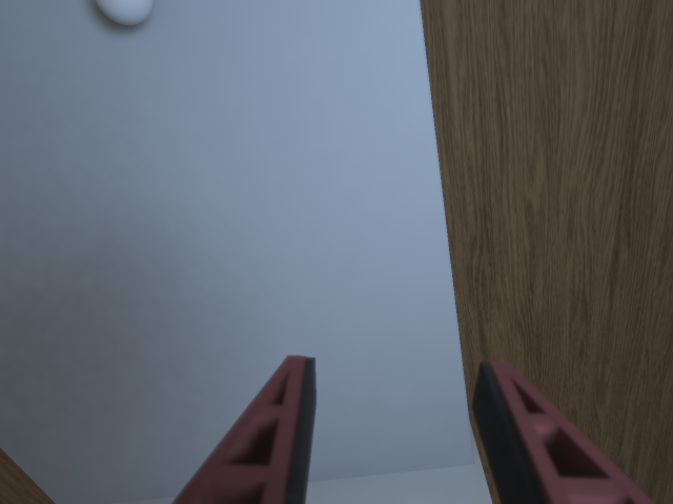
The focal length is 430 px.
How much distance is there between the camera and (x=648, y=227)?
1.469m

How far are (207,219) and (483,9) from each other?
1085mm

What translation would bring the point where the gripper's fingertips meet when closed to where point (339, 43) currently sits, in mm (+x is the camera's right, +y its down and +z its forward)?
(-11, -203, 259)

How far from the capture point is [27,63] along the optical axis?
0.372m

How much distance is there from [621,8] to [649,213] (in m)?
0.667

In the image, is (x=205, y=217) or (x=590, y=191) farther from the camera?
(x=590, y=191)

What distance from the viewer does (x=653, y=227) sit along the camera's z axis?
1.468m

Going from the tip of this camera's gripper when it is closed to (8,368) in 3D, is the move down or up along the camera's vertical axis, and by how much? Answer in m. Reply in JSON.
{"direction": "down", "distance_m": 0.124}

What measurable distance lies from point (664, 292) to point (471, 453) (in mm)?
1426

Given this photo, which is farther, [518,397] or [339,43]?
[339,43]

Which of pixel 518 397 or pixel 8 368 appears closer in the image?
pixel 518 397

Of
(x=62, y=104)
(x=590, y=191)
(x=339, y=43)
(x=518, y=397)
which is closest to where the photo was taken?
(x=518, y=397)

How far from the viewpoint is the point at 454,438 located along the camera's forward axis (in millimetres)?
609

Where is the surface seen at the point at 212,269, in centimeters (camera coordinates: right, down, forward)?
(-13.7, 1.9, 47.5)

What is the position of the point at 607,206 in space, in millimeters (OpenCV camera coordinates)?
(907, -153, 1434)

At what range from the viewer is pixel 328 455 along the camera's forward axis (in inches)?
25.11

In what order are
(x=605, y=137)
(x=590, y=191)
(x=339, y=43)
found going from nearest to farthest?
(x=339, y=43)
(x=605, y=137)
(x=590, y=191)

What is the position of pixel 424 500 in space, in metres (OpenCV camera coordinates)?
(0.125, 0.355, 0.611)

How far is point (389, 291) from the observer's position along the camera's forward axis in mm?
483

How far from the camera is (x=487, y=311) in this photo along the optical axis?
1.673m

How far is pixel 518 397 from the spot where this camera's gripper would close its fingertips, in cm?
2.6

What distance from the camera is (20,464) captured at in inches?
26.59

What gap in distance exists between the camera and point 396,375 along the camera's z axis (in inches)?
21.63

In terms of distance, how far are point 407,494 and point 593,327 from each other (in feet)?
4.629

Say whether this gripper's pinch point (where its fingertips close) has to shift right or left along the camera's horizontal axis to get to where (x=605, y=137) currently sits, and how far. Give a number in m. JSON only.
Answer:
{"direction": "right", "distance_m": 0.814}

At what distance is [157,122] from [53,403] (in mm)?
454

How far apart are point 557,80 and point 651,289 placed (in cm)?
90.4
